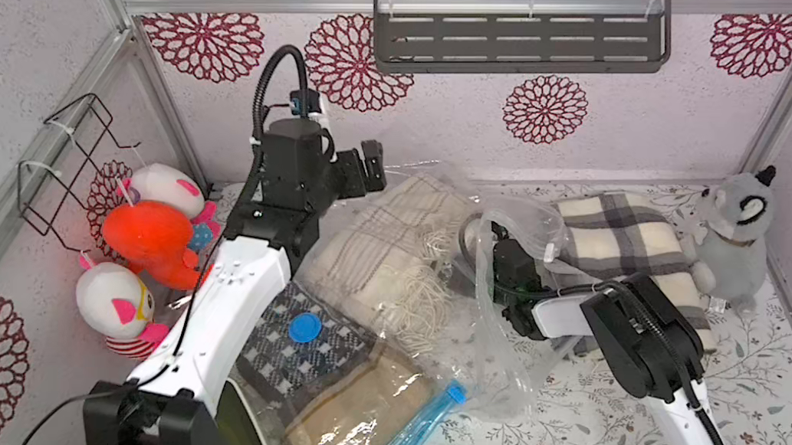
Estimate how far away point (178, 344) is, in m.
0.477
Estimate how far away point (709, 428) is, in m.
0.647
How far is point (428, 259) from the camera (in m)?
1.053
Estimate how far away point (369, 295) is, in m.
1.001
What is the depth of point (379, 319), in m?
0.972
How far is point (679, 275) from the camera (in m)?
1.042
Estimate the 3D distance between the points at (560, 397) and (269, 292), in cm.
56.0
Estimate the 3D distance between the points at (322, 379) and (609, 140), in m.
0.756
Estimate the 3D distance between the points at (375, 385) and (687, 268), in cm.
60.3
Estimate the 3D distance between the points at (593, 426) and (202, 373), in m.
0.638
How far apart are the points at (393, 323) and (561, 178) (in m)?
0.538
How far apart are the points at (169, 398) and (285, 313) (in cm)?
51.8
